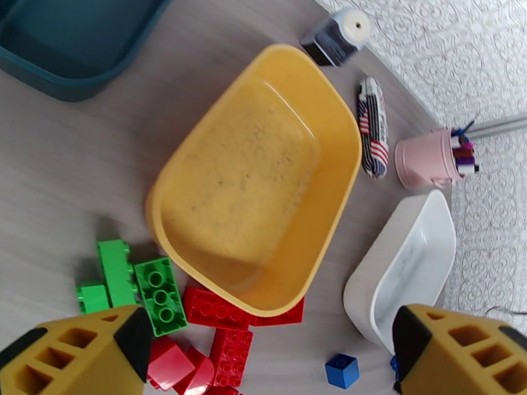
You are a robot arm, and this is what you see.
How far forward must the end effector still travel before its fingertips draw even with the yellow tray at (247, 199)?
A) 12cm B) 22cm C) 7cm D) 4cm
=> B) 22cm
In which lateral direction, left or right, does the dark teal tray at (62, 25) sit relative to the gripper?
A) right B) left
=> B) left
Is it a move to the right to line the TCP up with the yellow tray at (247, 199)?
A) No B) Yes
=> A) No
how far ahead of the gripper tips is the dark teal tray at (62, 25) along its axis
A) 42cm B) 10cm C) 20cm D) 5cm
=> C) 20cm
